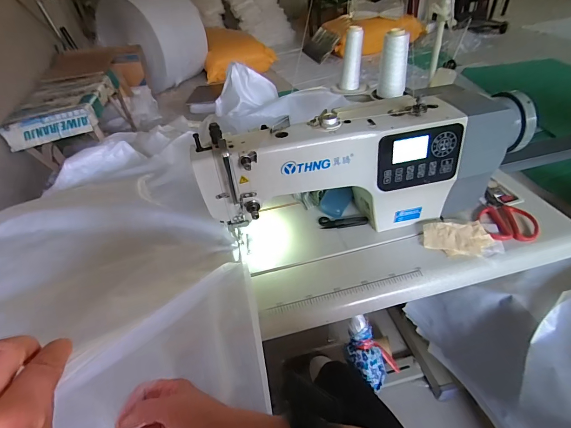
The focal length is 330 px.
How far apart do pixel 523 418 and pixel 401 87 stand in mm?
830

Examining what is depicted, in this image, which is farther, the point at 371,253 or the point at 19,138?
the point at 19,138

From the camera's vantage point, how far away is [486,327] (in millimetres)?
847

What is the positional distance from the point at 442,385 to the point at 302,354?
471 millimetres

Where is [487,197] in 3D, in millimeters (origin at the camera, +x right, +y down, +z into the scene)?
(449, -37, 723)

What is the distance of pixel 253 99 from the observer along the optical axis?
1.51 meters

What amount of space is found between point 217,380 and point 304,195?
0.44 meters

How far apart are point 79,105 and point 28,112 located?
0.959ft

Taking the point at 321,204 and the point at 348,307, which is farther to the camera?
the point at 321,204

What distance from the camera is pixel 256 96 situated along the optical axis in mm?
1511

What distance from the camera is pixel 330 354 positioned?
110.0cm

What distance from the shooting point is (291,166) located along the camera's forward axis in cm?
54.1

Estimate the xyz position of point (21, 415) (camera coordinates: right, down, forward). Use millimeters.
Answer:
(-150, 115, 186)

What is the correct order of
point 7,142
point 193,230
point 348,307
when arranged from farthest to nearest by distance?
point 7,142, point 193,230, point 348,307

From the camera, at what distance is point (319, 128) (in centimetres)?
55.0

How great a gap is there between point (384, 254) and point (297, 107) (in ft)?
3.19

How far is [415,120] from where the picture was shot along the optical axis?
553 millimetres

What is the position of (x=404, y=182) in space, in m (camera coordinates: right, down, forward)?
(0.213, -0.058, 0.586)

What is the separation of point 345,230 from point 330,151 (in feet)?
0.66

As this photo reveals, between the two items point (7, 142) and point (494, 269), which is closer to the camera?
point (494, 269)

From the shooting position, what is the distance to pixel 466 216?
26.98 inches

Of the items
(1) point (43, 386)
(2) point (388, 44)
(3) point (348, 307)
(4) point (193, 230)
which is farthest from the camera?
(2) point (388, 44)

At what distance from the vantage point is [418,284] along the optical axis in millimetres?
583
